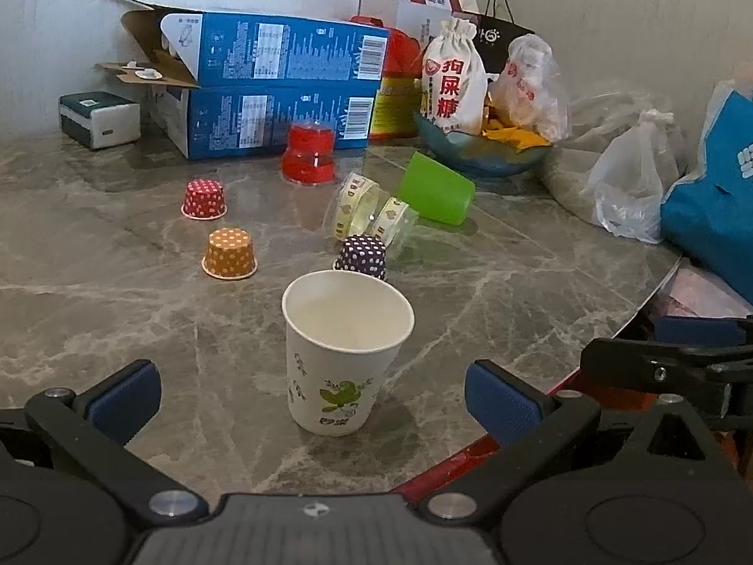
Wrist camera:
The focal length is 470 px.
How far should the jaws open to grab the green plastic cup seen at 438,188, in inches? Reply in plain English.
A grasp on the green plastic cup seen at 438,188 requires a jaw opening of about 3.4 inches.
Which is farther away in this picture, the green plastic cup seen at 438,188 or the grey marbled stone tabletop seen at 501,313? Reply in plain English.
In terms of distance to the camera, between the green plastic cup seen at 438,188 and the grey marbled stone tabletop seen at 501,313 the larger belongs to the green plastic cup.
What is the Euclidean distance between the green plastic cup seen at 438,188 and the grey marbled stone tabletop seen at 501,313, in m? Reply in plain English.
The 3D distance between the green plastic cup seen at 438,188 and the grey marbled stone tabletop seen at 501,313 comes to 0.177 metres.
